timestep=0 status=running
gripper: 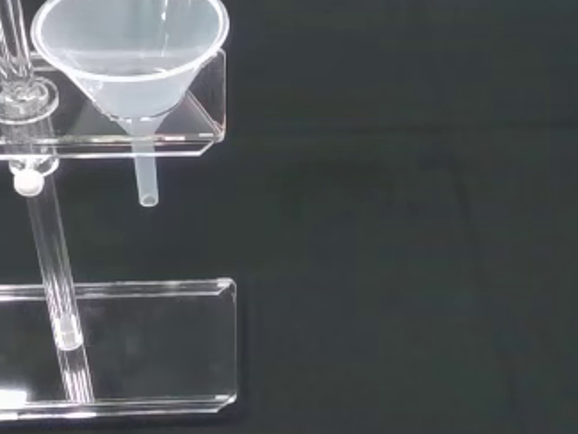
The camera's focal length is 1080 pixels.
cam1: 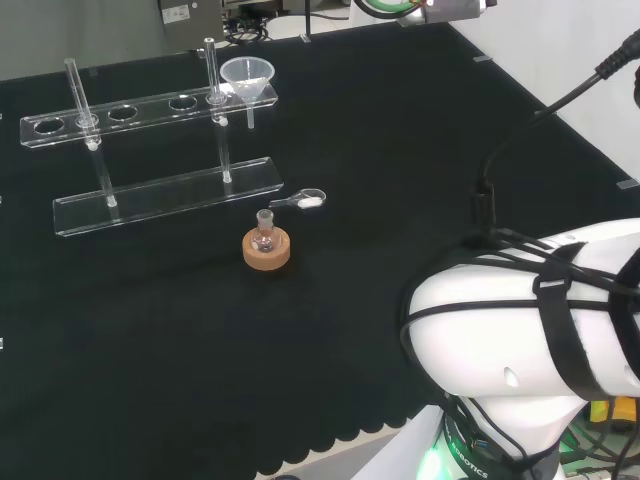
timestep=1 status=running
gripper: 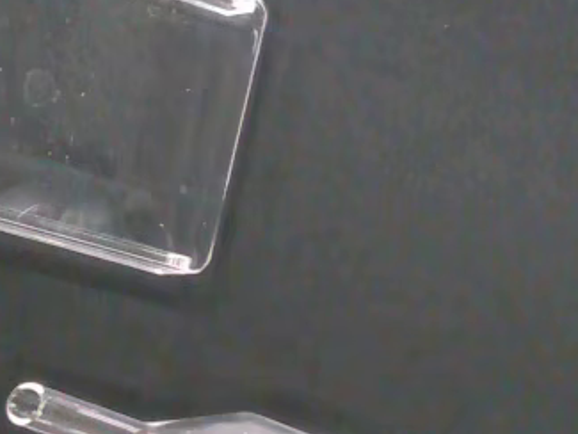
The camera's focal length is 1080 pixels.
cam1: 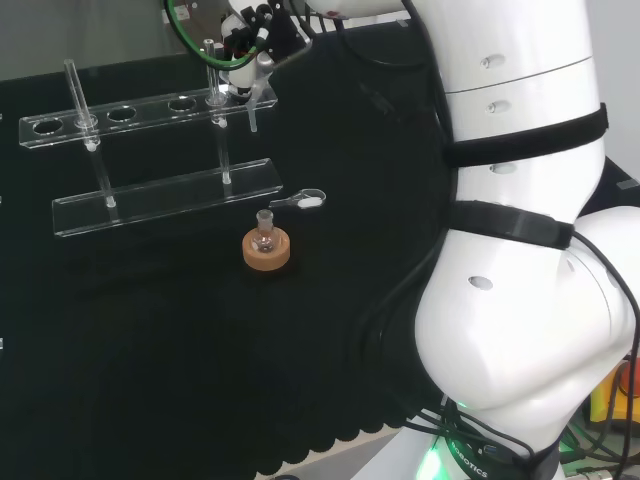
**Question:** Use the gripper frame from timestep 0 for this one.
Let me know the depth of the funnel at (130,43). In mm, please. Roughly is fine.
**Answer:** It's about 521 millimetres away.

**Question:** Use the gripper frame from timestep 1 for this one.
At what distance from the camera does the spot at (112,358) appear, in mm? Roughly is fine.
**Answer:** Maybe 311 millimetres.

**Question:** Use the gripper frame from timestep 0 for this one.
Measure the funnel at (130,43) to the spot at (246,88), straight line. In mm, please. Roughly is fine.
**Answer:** approx 324 millimetres

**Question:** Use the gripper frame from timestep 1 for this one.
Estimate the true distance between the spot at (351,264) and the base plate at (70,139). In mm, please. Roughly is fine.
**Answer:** Somewhere around 95 millimetres.

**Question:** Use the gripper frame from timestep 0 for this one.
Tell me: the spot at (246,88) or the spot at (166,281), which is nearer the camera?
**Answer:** The spot at (166,281), I think.

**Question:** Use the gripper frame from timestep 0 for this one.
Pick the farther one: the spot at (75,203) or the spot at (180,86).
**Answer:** The spot at (75,203) is further away.

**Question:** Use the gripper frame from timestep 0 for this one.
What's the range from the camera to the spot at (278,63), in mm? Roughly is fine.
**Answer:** Depth: 867 millimetres.

